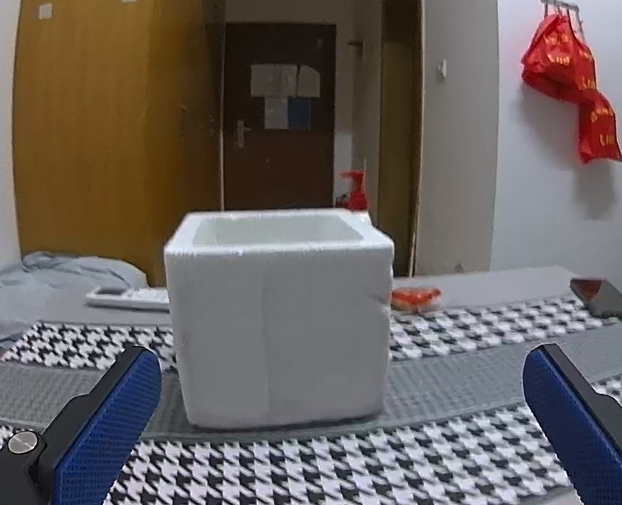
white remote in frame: yes
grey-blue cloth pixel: column 45, row 294
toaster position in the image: not found
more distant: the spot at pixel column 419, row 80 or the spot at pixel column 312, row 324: the spot at pixel column 419, row 80
